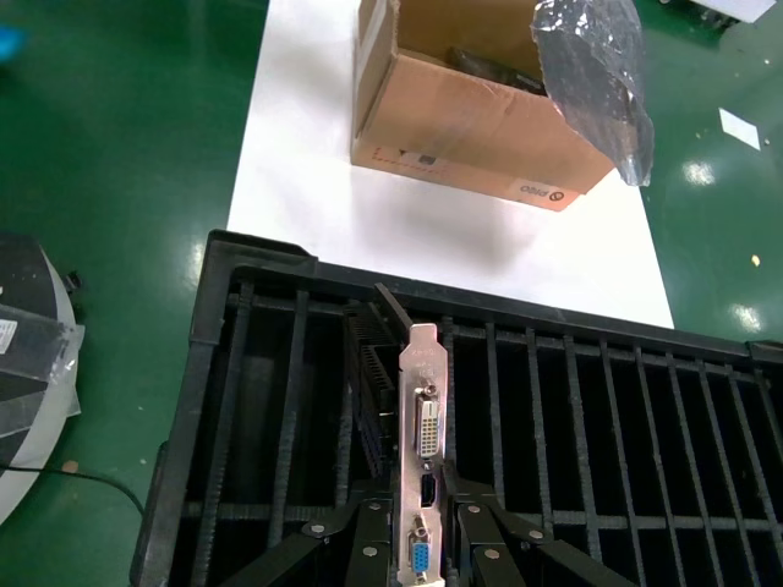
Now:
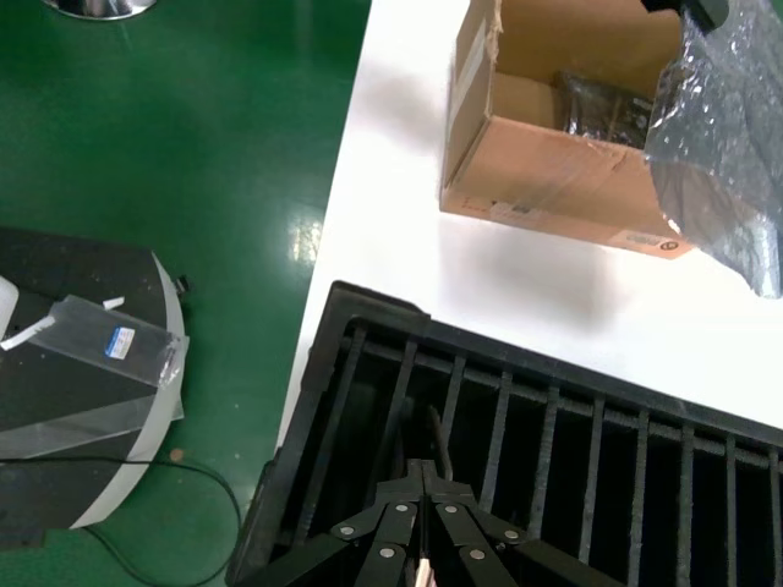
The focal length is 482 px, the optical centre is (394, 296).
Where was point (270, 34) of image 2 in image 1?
[163, 31]
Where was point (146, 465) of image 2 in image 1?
[35, 473]
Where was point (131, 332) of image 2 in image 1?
[13, 324]
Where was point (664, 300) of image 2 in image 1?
[556, 245]
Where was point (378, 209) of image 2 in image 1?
[291, 161]
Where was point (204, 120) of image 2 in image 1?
[91, 113]
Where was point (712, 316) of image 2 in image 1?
[596, 258]
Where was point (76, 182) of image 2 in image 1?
out of view
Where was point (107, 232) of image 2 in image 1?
out of view
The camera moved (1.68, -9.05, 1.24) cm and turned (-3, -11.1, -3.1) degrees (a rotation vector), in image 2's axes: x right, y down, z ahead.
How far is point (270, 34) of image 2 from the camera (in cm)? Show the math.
Same point in image 1: (163, 31)
Lens distortion: small
Without the rotation = (163, 31) rotated by (3, 11.1, 3.1) degrees = (279, 7)
Disparity in y = 7 - 34 = -27 px
Pixels from centre = 7 - 296 = -289 px
Depth = (focal length × move down - pixels from centre × move ahead) / disparity = (482 × (-9.05) - (-289) × 1.24) / (-27) = (-4362.1 - (-358.36)) / (-27) = -4003.74 / (-27) = 148.3 cm
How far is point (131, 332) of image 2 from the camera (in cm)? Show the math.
Same point in image 1: (13, 324)
Lens distortion: small
Without the rotation = (13, 324) rotated by (3, 11.1, 3.1) degrees = (146, 281)
Disparity in y = 281 - 332 = -51 px
Pixels from centre = 281 - 296 = -15 px
Depth = (focal length × move down - pixels from centre × move ahead) / disparity = (482 × (-9.05) - (-15) × 1.24) / (-51) = (-4362.1 - (-18.6)) / (-51) = -4343.5 / (-51) = 85.2 cm
